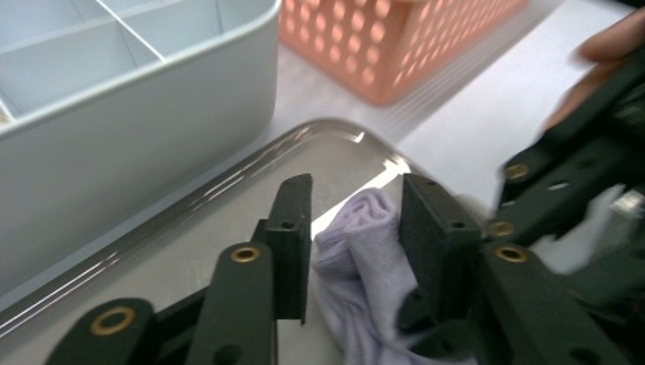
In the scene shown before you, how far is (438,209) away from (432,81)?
201mm

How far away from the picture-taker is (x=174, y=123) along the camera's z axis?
0.14 m

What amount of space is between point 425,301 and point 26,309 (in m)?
0.16

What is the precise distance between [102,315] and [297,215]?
0.04 m

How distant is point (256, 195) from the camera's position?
0.18 meters

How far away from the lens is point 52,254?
139mm

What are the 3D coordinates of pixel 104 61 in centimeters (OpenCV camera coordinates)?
(-11.7, -6.5, 17.6)

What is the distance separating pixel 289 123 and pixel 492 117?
0.15m

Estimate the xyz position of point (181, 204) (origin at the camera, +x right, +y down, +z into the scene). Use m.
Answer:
(-0.073, 0.011, 0.171)

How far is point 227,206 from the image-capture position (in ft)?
0.57

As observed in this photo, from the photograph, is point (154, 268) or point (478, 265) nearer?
point (478, 265)

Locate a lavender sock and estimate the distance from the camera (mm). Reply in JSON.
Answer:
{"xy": [358, 266], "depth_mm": 110}

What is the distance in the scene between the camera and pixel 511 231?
108 mm

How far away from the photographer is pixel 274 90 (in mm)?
186

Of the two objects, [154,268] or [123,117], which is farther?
[154,268]

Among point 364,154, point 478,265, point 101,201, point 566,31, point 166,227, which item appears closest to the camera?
point 478,265

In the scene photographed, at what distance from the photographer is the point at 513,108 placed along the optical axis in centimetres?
24.7

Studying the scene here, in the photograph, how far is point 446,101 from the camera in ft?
0.80
